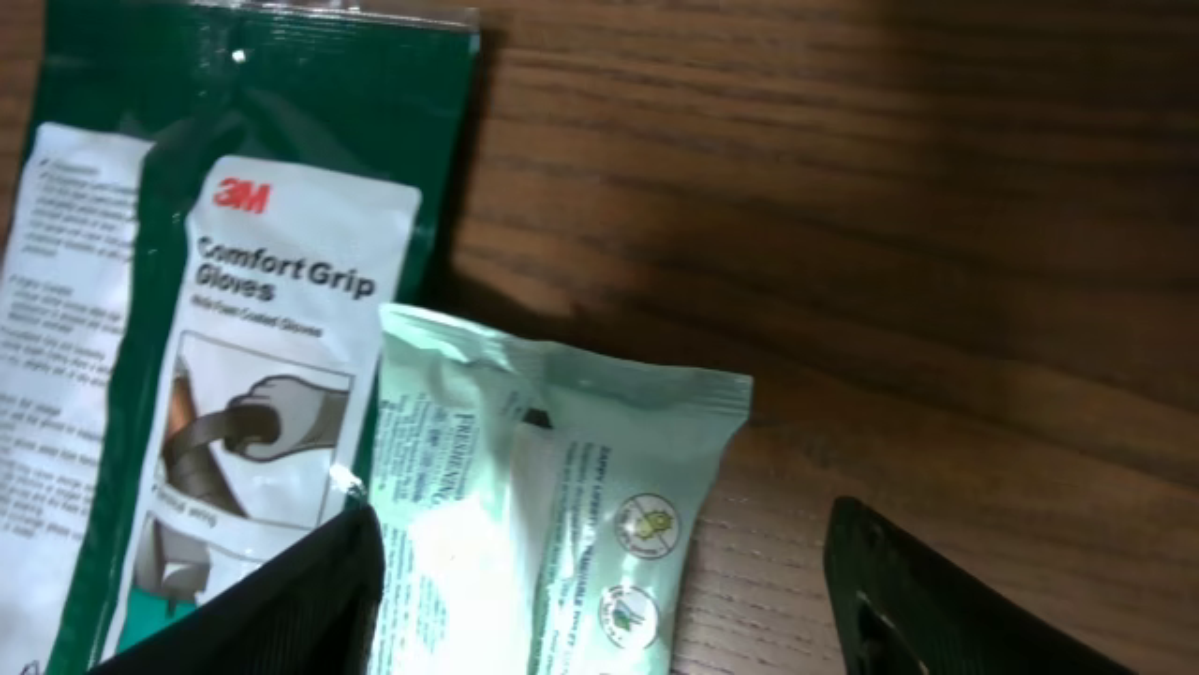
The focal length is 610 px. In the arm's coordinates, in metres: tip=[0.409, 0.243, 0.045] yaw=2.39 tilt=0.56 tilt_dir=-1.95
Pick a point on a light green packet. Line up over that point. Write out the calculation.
Light green packet: at (551, 443)
Spot straight below the gripper: (624, 520)
Gap right in the picture ≈ -0.016 m
Gap up in the picture ≈ 0.015 m
Picture right, in the arm's axes = (cos(yaw), sin(yaw)) = (cos(2.39), sin(2.39)) = (-0.731, 0.683)
Picture up, in the arm's axes = (-sin(yaw), cos(yaw)) = (-0.683, -0.731)
Move = gap right * picture right + gap up * picture up = -0.016 * (-0.731, 0.683) + 0.015 * (-0.683, -0.731) = (0.001, -0.022) m
Target = tip + move = (0.409, 0.243) + (0.001, -0.022) = (0.410, 0.221) m
Distance to move = sqrt(0.001^2 + (-0.022)^2) = 0.022 m
Lined up before the move (within 0.02 m)? 0.022 >= 0.02, so no
